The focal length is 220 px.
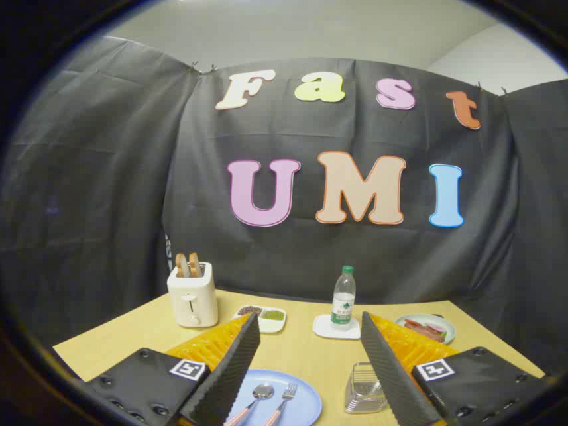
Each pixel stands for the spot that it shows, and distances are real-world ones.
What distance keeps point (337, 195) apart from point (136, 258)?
3.145 ft

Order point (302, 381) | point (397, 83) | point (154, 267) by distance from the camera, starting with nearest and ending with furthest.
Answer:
point (302, 381) < point (397, 83) < point (154, 267)

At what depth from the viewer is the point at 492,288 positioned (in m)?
0.603

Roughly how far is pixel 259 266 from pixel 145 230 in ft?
1.925

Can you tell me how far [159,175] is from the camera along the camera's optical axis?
0.921 m

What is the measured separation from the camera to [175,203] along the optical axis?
0.934 meters

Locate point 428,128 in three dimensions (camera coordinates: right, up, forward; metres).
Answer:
(0.607, 0.451, 0.731)

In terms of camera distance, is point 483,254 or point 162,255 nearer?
point 483,254

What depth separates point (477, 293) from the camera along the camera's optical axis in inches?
25.24

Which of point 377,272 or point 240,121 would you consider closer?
point 377,272

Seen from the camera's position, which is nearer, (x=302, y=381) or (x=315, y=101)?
(x=302, y=381)

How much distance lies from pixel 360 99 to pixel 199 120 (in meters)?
0.746

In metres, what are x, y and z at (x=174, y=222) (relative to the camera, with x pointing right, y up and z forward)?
(-0.521, -0.042, 0.939)

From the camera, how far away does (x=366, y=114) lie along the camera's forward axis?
2.584 ft

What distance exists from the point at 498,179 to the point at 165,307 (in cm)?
150.7

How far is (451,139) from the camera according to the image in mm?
707

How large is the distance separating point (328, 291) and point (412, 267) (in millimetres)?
366

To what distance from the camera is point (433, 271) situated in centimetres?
70.3

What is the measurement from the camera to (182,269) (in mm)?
568

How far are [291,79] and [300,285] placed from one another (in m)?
1.058

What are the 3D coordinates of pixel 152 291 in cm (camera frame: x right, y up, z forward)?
(-69.8, -42.8, 89.8)

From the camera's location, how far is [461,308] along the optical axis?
65.9 cm

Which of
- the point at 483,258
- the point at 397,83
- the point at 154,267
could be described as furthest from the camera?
the point at 154,267
